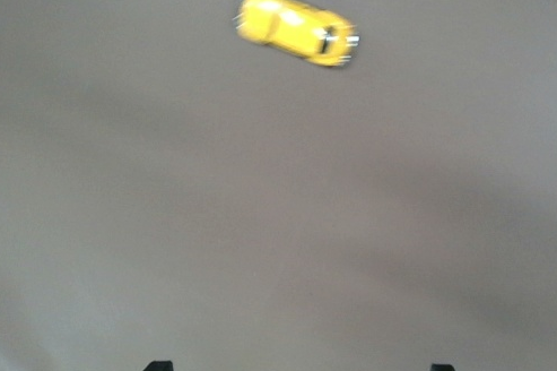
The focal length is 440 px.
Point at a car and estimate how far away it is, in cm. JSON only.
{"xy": [276, 19], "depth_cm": 39.3}
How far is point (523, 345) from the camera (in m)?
0.536
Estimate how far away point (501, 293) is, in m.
0.512
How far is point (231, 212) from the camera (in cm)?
50.1
